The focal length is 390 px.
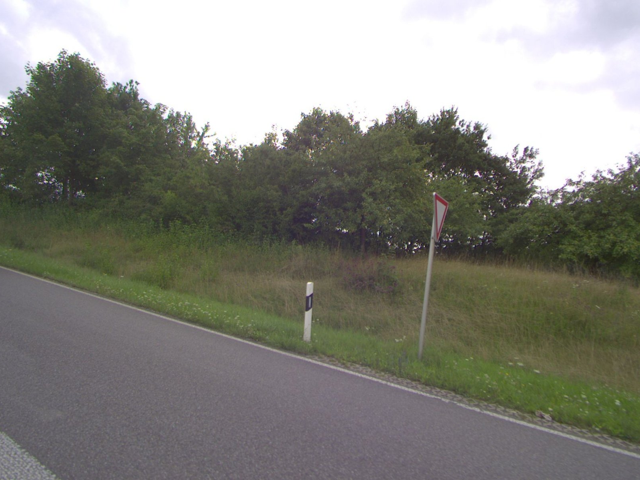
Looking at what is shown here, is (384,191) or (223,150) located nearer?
(384,191)

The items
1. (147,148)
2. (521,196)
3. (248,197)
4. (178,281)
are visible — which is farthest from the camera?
(521,196)

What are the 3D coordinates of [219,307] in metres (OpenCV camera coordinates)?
(-2.33, 1.51, 9.17)

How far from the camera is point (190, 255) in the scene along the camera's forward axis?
637 inches

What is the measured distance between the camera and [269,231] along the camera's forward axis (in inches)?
667

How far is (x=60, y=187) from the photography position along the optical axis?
2424 centimetres

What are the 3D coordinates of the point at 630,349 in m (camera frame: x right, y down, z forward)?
(7.32, 2.49, 9.13)

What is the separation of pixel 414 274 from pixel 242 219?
327 inches

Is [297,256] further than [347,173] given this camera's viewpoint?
No

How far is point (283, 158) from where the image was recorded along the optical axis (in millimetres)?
19431

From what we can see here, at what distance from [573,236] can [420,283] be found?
10902 mm

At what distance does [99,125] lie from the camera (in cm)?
2284

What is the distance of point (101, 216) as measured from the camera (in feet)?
69.9

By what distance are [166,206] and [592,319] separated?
56.5 ft

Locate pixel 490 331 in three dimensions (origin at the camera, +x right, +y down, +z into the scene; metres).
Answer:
(4.09, 2.11, 9.34)

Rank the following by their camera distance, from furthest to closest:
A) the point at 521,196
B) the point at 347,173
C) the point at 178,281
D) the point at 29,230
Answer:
the point at 521,196, the point at 29,230, the point at 347,173, the point at 178,281

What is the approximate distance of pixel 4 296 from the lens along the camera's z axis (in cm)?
719

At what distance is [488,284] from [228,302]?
7635 mm

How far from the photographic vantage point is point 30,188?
24480 millimetres

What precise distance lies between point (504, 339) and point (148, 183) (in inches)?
729

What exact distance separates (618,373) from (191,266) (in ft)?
42.7

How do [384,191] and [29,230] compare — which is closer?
[384,191]

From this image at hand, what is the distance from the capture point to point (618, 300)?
37.2 ft
